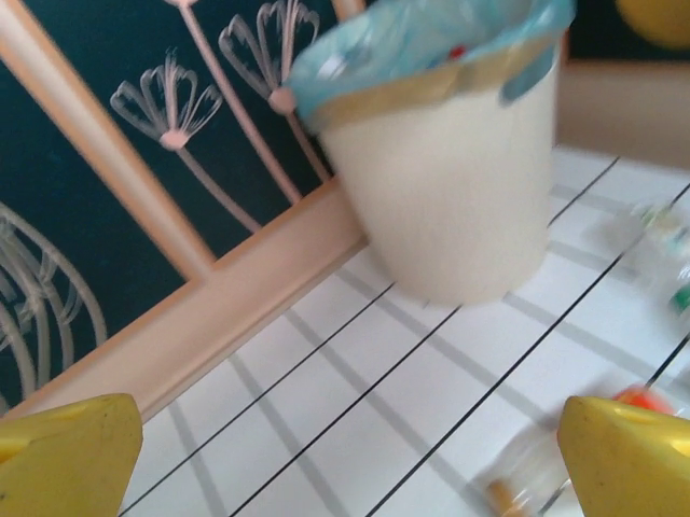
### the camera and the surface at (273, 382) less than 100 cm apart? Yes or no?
Yes

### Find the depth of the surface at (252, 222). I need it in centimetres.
About 59 cm.

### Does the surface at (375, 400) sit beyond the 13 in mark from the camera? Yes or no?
Yes

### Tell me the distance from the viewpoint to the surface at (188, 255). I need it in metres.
That's 0.56 m.

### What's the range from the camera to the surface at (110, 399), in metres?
Estimated at 0.09 m.

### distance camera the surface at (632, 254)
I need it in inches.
It's roughly 19 in from the lens.

